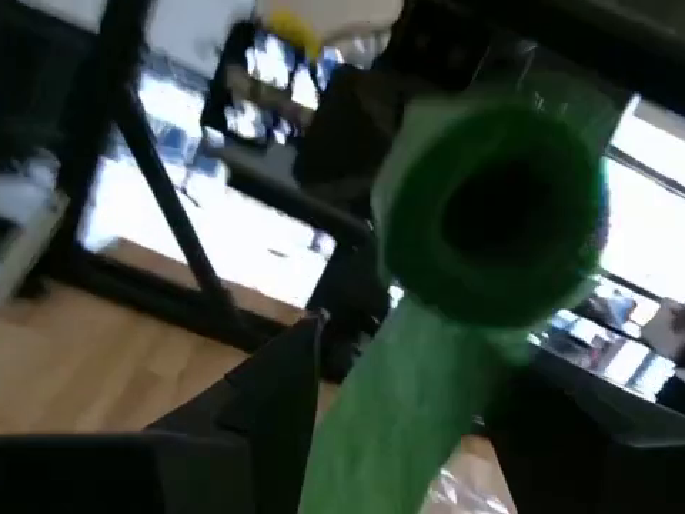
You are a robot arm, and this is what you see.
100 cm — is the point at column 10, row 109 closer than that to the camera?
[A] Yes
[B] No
B
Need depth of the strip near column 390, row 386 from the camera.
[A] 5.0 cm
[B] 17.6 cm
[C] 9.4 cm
C
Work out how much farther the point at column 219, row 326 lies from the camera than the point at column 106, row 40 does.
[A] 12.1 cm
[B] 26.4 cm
A
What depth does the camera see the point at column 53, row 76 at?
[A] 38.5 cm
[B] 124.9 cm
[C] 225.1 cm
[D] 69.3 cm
C
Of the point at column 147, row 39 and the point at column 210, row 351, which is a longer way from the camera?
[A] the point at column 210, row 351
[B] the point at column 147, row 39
A
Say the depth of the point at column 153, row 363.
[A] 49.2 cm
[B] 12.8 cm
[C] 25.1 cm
A
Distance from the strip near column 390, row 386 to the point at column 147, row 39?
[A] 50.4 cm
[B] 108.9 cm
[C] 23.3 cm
A
